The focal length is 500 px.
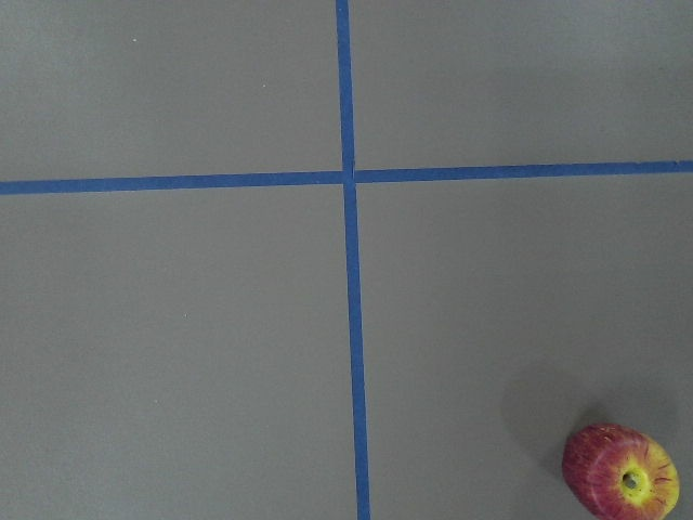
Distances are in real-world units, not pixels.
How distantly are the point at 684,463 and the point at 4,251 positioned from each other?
1.844 ft

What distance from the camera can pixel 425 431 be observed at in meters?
0.396

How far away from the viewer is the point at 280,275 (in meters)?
0.390

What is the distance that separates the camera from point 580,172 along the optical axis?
0.403 m

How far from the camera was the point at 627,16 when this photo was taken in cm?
40.3

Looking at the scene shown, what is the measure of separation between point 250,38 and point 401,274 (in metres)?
0.217

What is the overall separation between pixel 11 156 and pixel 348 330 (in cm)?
28.8

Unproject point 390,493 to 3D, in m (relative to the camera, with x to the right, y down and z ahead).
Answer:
(0.034, 0.182, 0.394)

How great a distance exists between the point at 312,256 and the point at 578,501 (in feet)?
0.954

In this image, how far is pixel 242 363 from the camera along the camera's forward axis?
0.389 m

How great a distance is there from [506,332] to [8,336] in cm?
38.4

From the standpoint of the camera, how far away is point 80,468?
382 mm

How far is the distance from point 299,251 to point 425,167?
0.390 feet

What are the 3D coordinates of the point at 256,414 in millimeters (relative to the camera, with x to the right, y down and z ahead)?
(-70, 118, 389)

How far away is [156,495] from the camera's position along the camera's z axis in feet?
1.264

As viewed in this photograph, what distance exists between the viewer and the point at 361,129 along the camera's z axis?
39.3 centimetres

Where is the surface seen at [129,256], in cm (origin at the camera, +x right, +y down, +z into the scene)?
(-16.6, -0.5, 38.4)

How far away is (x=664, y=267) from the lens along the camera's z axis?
15.99 inches
